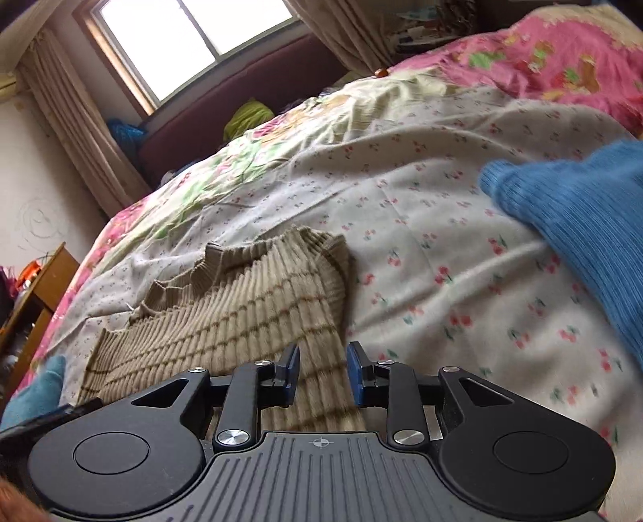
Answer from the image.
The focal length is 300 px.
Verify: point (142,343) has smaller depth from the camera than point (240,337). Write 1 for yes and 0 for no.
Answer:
0
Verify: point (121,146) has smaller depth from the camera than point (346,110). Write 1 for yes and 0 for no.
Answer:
0
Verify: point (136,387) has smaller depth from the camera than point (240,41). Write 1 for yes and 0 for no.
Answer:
1
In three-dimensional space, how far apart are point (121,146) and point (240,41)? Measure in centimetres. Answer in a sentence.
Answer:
A straight line from point (121,146) to point (240,41) would be 120.5 centimeters long.
